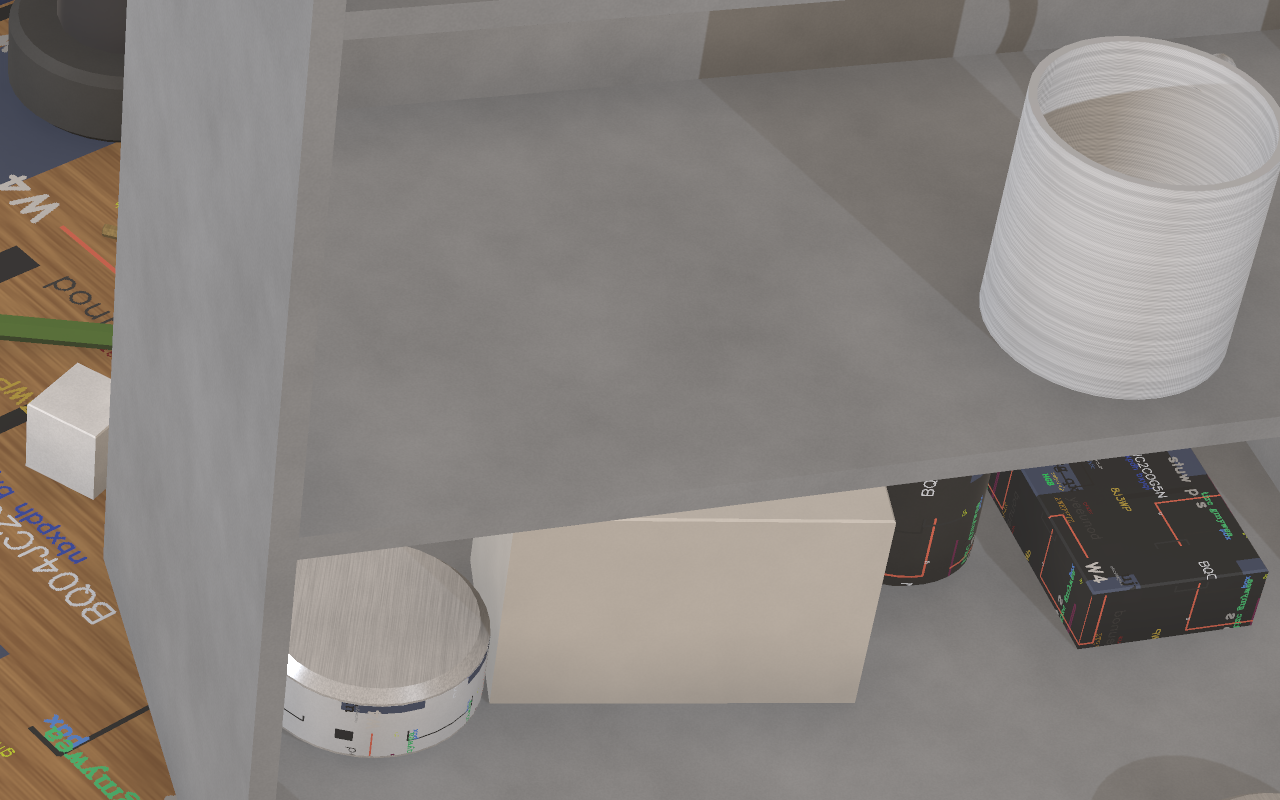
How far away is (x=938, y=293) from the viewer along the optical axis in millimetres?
1240

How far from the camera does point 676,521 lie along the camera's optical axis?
128.7 centimetres

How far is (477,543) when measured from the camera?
54.03 inches

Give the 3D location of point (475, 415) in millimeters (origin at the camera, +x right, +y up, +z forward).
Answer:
(-52, -5, 1161)

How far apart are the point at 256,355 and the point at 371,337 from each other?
0.317 ft

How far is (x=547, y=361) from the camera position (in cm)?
118.6

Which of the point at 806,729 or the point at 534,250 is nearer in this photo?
the point at 534,250

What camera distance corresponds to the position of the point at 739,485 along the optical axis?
3.780 ft

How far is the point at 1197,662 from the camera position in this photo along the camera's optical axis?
1.401 metres

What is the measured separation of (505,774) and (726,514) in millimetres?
124

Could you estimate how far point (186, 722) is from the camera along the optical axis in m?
1.260

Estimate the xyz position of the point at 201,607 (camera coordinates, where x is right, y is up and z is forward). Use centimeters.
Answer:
(-14.6, -6.9, 121.3)

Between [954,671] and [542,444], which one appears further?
[954,671]

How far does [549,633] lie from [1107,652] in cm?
22.8

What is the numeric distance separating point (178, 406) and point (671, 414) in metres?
0.168

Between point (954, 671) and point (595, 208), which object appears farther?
point (954, 671)

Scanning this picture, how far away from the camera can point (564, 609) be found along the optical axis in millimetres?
1308
